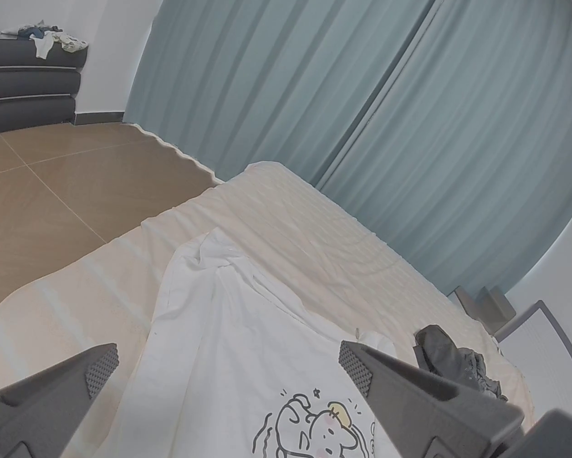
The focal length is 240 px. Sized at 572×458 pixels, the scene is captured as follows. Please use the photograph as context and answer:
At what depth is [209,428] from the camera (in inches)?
8.02

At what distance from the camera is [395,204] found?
57.84 inches

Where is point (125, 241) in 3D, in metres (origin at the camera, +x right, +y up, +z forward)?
(-0.265, -0.021, 0.332)

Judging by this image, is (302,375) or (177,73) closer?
(302,375)

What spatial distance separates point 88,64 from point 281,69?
124.1 centimetres

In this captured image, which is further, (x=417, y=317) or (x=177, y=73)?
(x=177, y=73)

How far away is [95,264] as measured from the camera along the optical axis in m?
0.262

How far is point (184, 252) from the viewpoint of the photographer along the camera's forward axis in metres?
0.390

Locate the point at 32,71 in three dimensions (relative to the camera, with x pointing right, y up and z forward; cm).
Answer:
(-130.6, 90.0, 63.8)

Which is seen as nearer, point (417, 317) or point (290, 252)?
point (290, 252)

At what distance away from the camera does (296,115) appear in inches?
54.48

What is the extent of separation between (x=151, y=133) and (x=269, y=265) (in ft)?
5.527

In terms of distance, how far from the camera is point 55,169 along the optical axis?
30.63 inches

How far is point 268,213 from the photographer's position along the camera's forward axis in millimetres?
702

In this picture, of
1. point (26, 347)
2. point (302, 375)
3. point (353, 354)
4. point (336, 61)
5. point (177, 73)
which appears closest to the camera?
point (353, 354)

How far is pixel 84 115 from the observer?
1153 mm

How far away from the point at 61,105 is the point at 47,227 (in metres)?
1.022

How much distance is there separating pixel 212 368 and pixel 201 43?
1789 millimetres

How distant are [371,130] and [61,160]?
173.7 centimetres

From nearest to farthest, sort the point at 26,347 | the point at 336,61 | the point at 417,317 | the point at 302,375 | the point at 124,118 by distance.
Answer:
the point at 26,347 → the point at 302,375 → the point at 417,317 → the point at 336,61 → the point at 124,118

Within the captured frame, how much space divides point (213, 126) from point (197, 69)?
1.355 feet

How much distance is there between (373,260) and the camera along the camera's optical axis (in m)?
0.929

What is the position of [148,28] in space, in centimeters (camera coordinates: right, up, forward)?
(-88.1, 145.8, 116.3)
